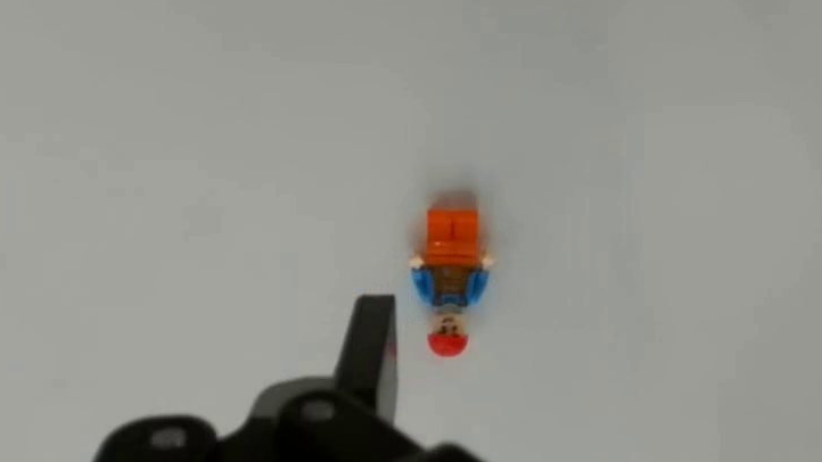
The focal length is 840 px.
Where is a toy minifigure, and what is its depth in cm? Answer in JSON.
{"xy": [449, 267], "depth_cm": 24.8}
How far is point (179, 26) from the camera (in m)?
0.250
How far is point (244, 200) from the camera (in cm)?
25.3
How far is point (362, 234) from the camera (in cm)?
25.5
